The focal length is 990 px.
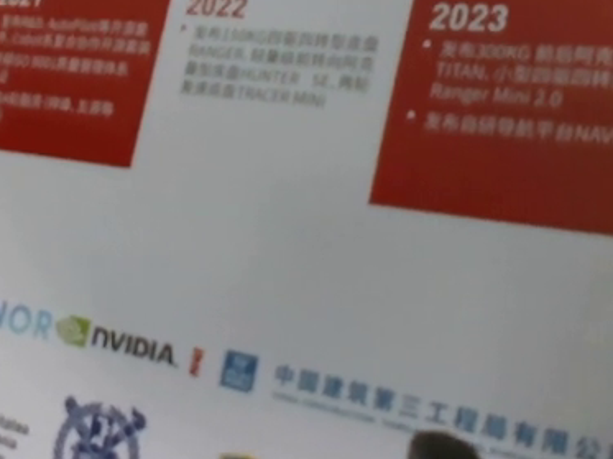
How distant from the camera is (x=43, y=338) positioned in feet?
0.55

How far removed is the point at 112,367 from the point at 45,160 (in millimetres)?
40

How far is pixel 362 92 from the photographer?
0.501 feet

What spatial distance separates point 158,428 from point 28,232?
44 millimetres

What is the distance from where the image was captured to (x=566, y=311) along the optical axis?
136mm

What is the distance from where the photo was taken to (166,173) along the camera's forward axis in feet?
0.53

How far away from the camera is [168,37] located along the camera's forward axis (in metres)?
0.17

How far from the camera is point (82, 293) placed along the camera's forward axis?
0.539 ft

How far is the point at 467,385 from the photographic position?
0.14m

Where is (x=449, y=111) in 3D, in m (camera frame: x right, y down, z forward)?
(0.021, -0.017, 0.147)

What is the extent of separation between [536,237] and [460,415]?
2.6 cm

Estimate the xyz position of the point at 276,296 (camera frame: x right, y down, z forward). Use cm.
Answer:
(-0.4, 1.0, 15.1)

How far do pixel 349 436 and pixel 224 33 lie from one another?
68mm

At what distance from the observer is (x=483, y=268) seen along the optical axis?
0.461 ft

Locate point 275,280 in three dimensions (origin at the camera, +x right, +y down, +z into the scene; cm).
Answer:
(-0.5, 0.8, 15.1)

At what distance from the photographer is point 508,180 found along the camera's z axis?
0.14m
